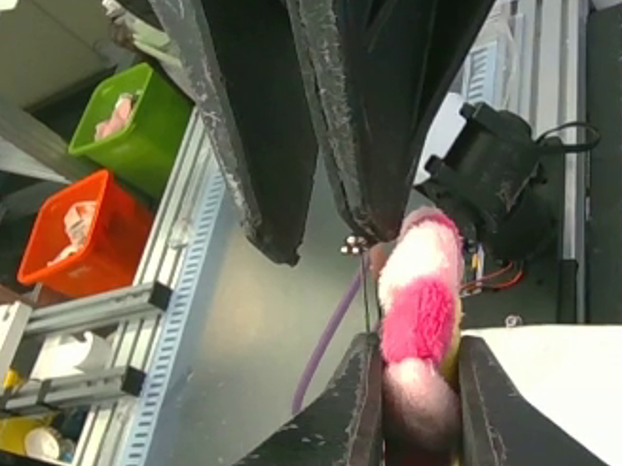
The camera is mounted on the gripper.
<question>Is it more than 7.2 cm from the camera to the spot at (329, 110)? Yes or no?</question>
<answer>yes</answer>
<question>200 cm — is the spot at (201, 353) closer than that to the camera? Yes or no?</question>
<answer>yes</answer>
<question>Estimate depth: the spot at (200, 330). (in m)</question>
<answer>It's about 0.850 m away.</answer>
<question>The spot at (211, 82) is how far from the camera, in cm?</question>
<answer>I'd estimate 14.9 cm.</answer>
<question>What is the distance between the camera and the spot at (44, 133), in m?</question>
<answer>Its depth is about 2.437 m.</answer>
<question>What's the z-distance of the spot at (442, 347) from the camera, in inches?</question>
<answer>Roughly 4.7 in from the viewpoint.</answer>
